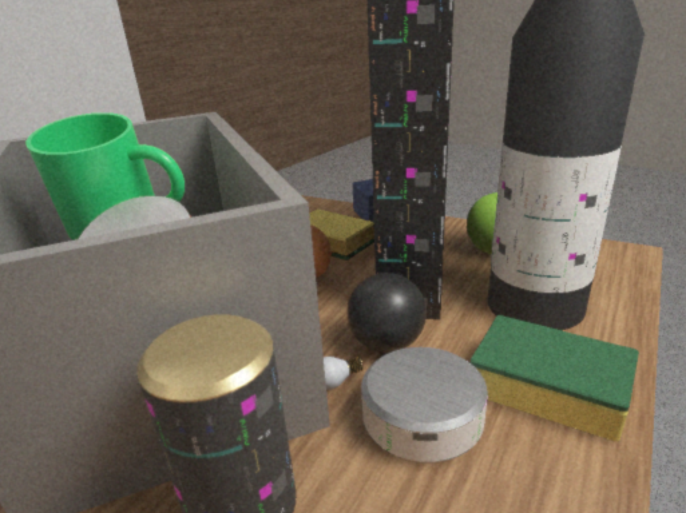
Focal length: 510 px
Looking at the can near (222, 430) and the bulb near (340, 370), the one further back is the bulb.
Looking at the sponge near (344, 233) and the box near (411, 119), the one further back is the sponge.
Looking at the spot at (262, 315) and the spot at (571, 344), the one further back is the spot at (571, 344).
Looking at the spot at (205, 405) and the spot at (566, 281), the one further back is the spot at (566, 281).
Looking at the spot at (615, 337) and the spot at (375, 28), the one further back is the spot at (615, 337).
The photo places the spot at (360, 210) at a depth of 0.689 meters.
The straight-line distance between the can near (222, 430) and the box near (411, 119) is 0.267 meters.
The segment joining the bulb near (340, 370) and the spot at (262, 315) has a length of 0.108 meters.
